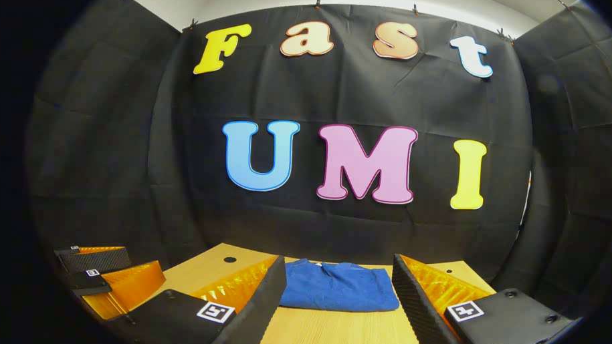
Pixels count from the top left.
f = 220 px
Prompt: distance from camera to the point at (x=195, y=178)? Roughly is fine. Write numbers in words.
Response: nine hundred thirty-one millimetres

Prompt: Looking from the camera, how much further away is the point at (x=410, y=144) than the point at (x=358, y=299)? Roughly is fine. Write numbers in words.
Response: one hundred seventy-nine millimetres

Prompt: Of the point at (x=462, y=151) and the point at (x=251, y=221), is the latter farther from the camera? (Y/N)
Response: Y

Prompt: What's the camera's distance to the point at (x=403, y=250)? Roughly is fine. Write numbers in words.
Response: seven hundred sixty-seven millimetres

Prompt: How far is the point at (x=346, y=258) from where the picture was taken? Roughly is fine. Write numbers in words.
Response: eight hundred twenty-four millimetres

